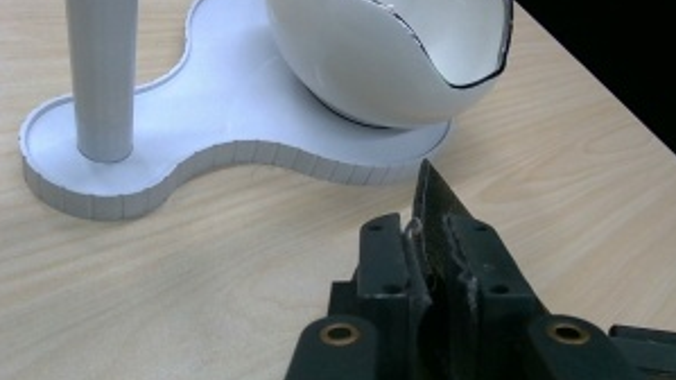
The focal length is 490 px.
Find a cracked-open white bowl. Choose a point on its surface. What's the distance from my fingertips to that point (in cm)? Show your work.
Where the fingertips would meet: pixel (426, 254), depth ≈ 11.4 cm
Cracked-open white bowl: pixel (392, 28), depth ≈ 20.1 cm
Forward = object depth - fingertip depth = 20.1 - 11.4 = 8.7 cm
Right of the fingertips ≈ -0.6 cm
Down from the fingertips ≈ -8.7 cm
Total distance = √(forward² + right² + down²) = √(8.7² + (-0.6)² + (-8.7)²) = 12.3 cm
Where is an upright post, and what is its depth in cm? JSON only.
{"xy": [102, 53], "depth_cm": 15.8}
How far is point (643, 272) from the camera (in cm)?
33.1
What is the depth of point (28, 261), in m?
0.173
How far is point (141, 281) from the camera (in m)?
0.186
